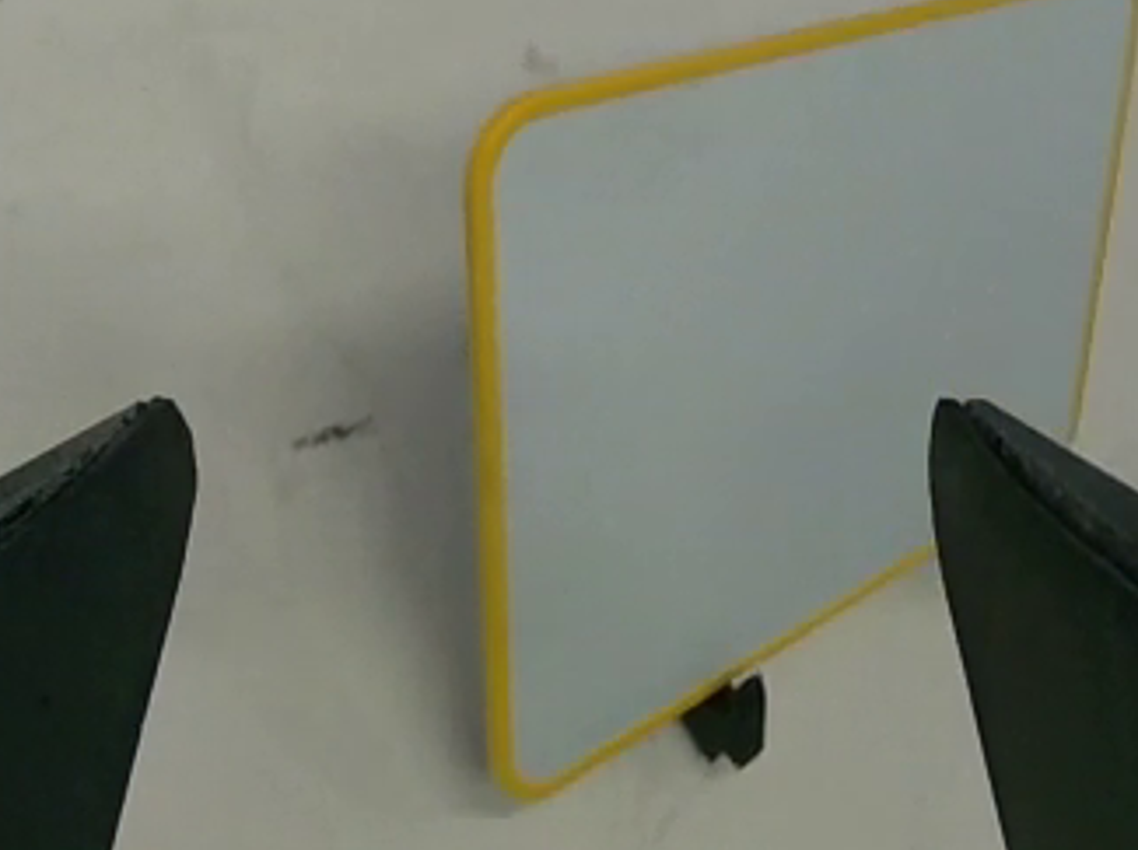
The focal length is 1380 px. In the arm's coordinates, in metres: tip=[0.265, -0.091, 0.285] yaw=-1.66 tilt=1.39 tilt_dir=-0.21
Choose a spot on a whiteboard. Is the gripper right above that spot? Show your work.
Whiteboard: at (754, 250)
Going straight down, the gripper lands at: (26, 733)
Gap right in the picture ≈ 0.146 m
Gap up in the picture ≈ 0.130 m
Picture right, in the arm's axes = (cos(yaw), sin(yaw)) = (cos(-1.66), sin(-1.66)) = (-0.089, -0.996)
Picture up, in the arm's axes = (-sin(yaw), cos(yaw)) = (0.996, -0.089)
Move = gap right × picture right + gap up × picture up = 0.146 × (-0.089, -0.996) + 0.130 × (0.996, -0.089) = (0.116, -0.157) m
Goal = tip + move = (0.265, -0.091) + (0.116, -0.157) = (0.381, -0.248) m
Distance to move = √(0.116² + (-0.157)²) = 0.195 m
Lined up (within 0.02 m)? 0.195 ≥ 0.02, so no
